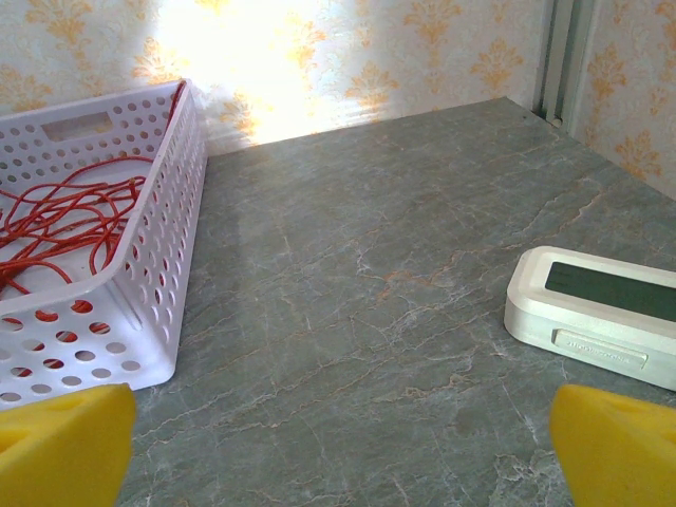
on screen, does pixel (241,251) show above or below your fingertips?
above
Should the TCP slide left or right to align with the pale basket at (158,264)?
left
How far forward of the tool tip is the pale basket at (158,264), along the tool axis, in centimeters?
13
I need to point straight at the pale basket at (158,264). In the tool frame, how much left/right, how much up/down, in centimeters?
left: 10, down: 3
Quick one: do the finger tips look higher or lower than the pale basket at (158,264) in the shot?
lower
